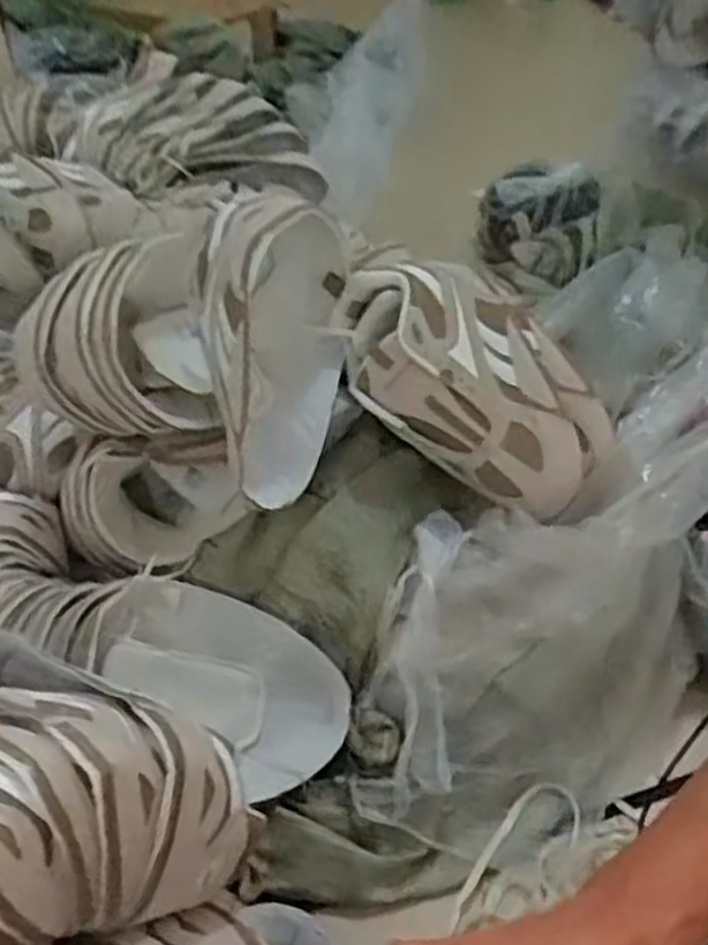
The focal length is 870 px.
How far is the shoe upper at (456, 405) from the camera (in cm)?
81.5
